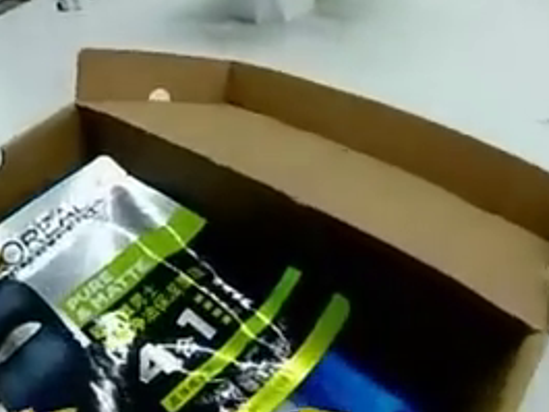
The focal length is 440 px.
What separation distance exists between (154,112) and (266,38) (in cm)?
33.5

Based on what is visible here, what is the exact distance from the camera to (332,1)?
2.197 ft

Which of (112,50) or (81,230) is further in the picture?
(112,50)

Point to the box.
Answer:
[390, 179]

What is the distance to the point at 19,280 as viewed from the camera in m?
0.17

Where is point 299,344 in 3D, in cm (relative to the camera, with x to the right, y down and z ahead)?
(1.0, 5.0, 15.4)

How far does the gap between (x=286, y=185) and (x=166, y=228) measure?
0.06m

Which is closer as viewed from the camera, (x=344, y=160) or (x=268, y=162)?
(x=268, y=162)

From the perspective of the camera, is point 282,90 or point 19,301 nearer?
point 19,301

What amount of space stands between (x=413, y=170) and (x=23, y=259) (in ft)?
0.80

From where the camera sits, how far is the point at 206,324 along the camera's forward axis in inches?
6.24

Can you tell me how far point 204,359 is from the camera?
14.8 centimetres

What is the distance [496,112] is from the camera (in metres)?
0.37

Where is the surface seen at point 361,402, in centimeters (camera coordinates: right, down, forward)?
(3.6, 7.5, 15.5)

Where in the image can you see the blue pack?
(361, 396)

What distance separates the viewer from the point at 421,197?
238 millimetres

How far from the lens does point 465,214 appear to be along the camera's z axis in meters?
0.23

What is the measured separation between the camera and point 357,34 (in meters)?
0.54

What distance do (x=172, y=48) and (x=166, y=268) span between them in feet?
1.57
